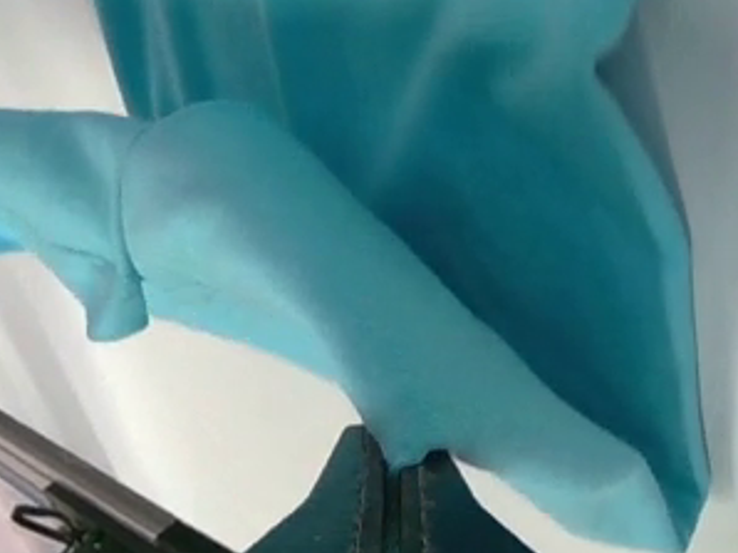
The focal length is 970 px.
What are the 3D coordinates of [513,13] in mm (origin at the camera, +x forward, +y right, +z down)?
(197, 29, -52)

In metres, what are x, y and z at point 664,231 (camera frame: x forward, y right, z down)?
(0.202, 0.061, -0.008)

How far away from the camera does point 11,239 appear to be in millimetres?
269

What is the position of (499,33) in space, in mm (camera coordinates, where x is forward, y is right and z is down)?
(202, 26, -49)

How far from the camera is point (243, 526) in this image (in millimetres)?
492

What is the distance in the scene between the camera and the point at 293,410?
392mm

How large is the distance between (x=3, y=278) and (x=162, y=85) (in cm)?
30.4

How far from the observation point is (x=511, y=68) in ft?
0.67

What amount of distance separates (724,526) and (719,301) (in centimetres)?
7.3

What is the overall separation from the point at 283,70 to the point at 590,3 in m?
0.10

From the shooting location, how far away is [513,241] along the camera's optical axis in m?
0.23

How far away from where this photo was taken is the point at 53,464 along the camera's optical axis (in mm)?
704

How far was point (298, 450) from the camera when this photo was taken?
0.41m

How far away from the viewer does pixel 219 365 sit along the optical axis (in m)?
0.42

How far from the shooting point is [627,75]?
203 millimetres

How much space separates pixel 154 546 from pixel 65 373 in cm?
12.0
